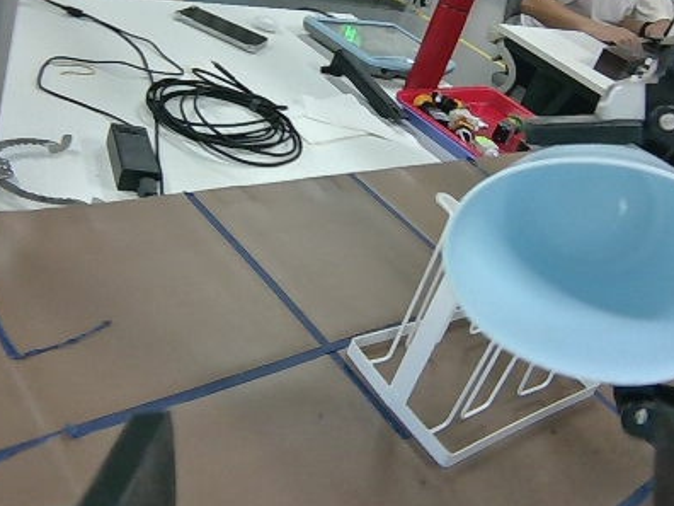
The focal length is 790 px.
- Should the end effector go left or right so it's aligned with the light blue IKEA cup seen at <593, 261>?
A. left
B. right
- B.
- What's the remaining forward stroke to the light blue IKEA cup seen at <593, 261>?
A. 19.1 centimetres
B. 10.6 centimetres
C. 62.4 centimetres
D. 34.5 centimetres
- B.
